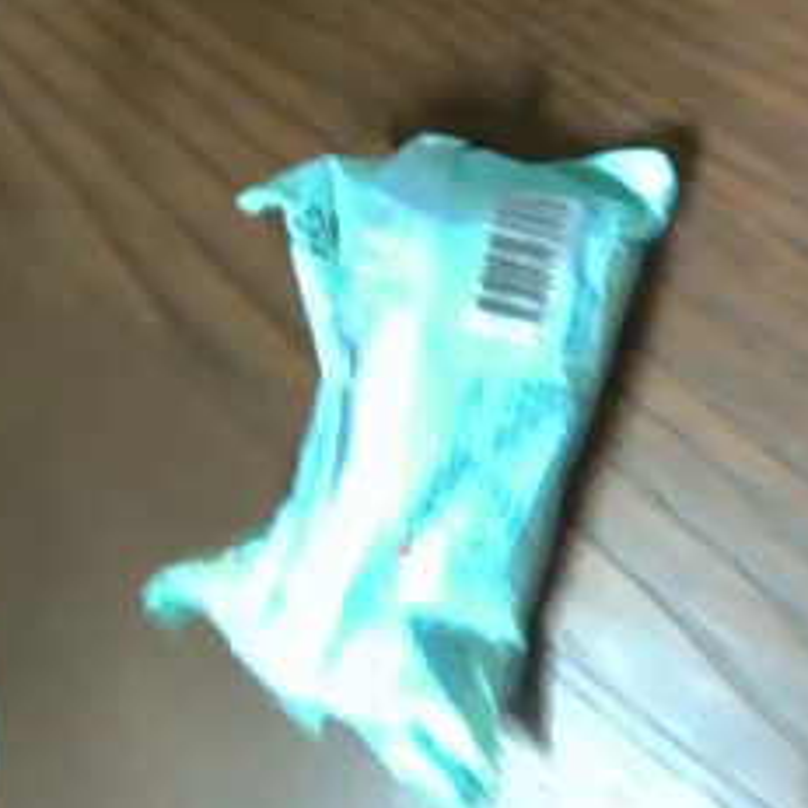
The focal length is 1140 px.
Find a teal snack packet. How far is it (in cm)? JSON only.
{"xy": [466, 250], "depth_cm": 19.8}
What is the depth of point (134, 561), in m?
0.27
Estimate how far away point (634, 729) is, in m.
0.21
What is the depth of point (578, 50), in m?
0.23
